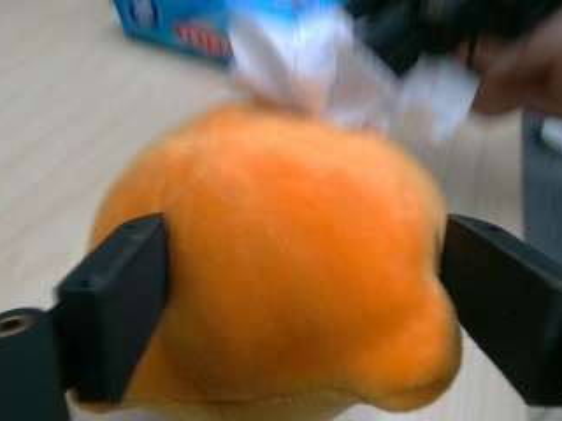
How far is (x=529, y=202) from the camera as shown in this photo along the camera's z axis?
3.806ft

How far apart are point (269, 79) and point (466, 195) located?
198 millimetres

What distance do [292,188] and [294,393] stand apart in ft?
0.149

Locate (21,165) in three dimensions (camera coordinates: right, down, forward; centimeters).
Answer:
(-16.7, -2.9, 23.9)

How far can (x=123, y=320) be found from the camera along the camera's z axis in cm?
6.5

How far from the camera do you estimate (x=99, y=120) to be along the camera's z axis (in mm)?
276

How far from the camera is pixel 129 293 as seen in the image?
6.7cm

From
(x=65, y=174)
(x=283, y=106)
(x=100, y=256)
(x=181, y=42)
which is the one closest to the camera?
(x=100, y=256)

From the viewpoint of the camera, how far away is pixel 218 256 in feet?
0.273

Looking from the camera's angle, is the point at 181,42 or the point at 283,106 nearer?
the point at 283,106

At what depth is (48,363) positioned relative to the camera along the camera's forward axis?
0.050 metres

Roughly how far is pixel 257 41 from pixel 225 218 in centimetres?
6.1

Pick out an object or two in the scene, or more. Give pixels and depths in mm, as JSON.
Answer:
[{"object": "wipe", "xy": [336, 71], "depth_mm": 120}, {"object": "orange plush toy", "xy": [294, 264], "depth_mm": 81}]

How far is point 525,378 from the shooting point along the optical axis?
0.070m

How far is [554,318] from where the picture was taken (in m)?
0.065

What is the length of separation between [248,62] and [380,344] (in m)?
0.088

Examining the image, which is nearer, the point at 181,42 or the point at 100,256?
the point at 100,256

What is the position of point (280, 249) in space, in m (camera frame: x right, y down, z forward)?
(0.000, 0.008, 0.081)
